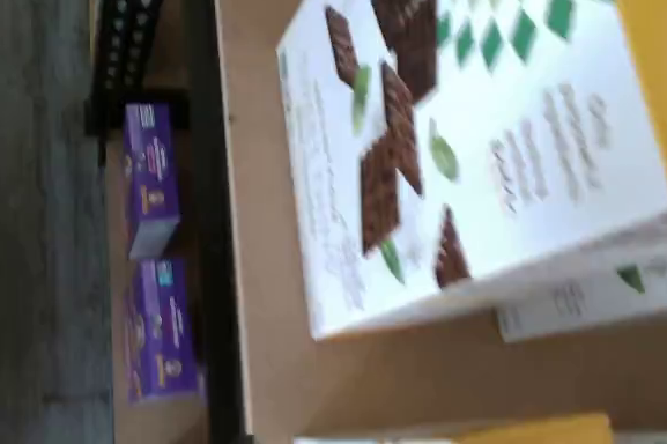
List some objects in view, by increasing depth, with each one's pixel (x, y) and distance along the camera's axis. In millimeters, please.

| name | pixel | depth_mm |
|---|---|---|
| purple box | [160, 355] | 711 |
| purple box | [153, 214] | 756 |

